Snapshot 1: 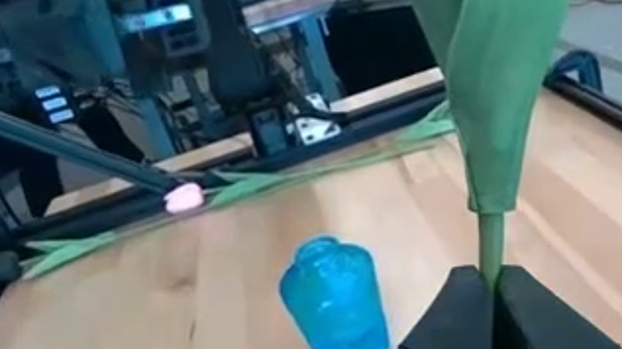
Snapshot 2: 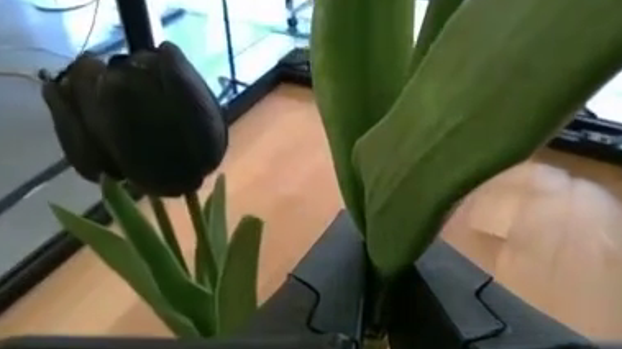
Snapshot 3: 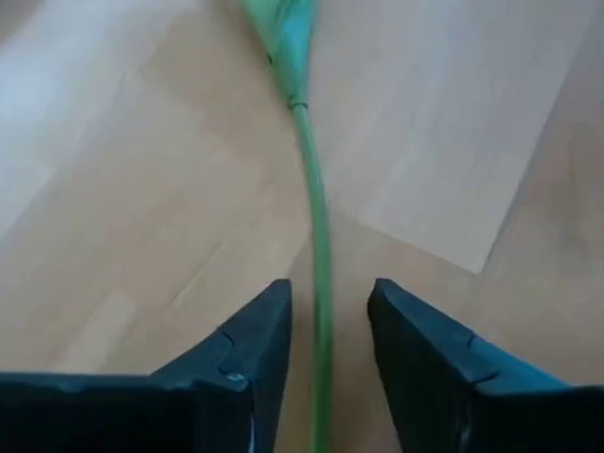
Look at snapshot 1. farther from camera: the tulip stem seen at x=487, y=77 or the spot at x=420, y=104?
The spot at x=420, y=104.

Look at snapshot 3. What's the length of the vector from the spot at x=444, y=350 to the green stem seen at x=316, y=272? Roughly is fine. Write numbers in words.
Five centimetres.

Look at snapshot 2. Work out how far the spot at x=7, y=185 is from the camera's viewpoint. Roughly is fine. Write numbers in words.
Two hundred one centimetres.

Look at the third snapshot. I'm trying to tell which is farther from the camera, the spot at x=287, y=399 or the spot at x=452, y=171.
The spot at x=452, y=171.

